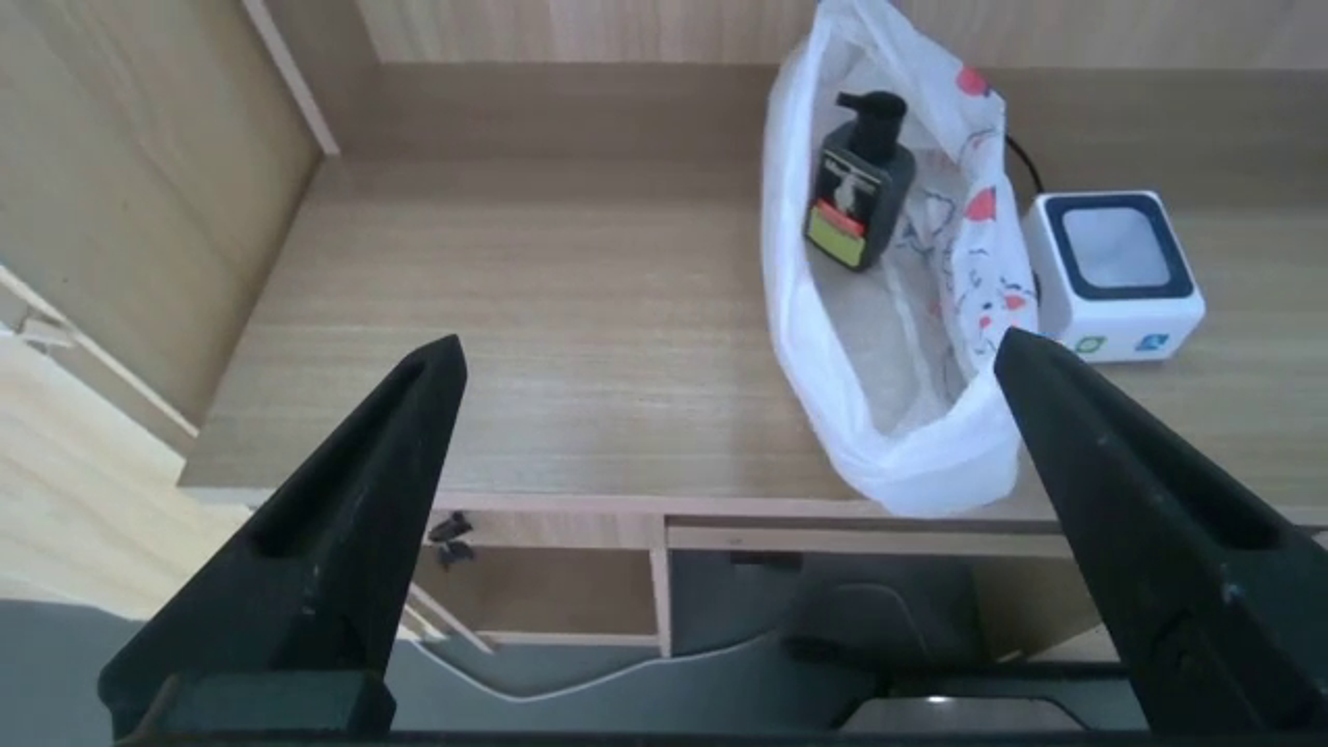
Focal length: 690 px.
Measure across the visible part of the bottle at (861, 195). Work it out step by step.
Real span ≈ 12.9 cm
Opposite edges: (847, 266), (882, 91)
Span in the image = sqrt((882 - 847)^2 + (266 - 91)^2) = 178 px
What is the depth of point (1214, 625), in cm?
7.6
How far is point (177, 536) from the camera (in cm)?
64.9
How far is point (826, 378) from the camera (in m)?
0.347
